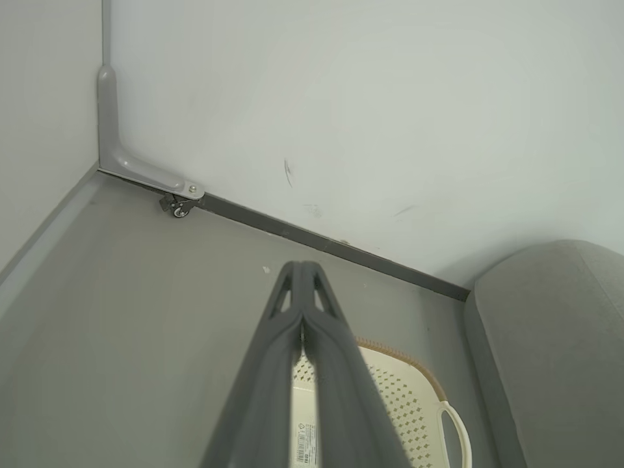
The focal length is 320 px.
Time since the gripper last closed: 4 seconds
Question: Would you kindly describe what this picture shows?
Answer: The picture shows a gripper pointing toward a floor beside a wall, with a perforated cream basket below it, a rounded grey upholstered-looking object on the right, and a bracket-like leg with a caster on the left.

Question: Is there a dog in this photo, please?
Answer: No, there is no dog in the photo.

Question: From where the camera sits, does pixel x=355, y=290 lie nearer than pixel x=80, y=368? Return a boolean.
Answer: false

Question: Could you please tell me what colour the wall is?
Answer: The wall is white.

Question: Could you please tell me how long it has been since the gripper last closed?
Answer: 4 seconds

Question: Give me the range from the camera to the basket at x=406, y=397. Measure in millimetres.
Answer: around 508mm

